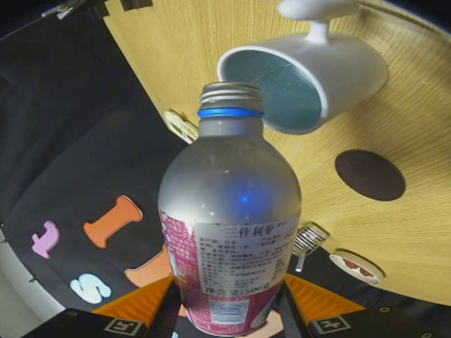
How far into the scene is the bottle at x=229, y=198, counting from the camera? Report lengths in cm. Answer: 7.7 centimeters.
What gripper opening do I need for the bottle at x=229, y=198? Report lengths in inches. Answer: 2.3 inches.
